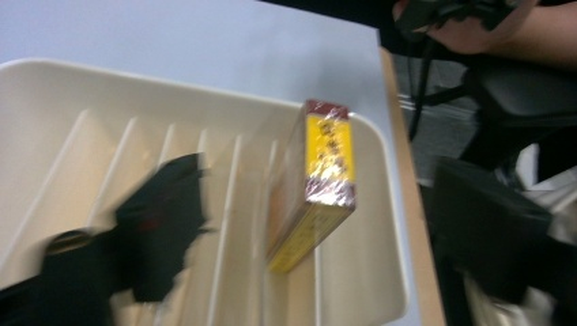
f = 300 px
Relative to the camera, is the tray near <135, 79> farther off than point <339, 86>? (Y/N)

N

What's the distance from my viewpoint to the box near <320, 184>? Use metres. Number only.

0.128

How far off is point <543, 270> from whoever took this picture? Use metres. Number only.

0.066

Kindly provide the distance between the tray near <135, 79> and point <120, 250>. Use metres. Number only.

0.151

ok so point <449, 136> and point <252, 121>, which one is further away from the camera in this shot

point <449, 136>

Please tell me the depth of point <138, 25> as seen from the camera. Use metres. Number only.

0.350

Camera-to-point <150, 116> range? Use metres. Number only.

0.203

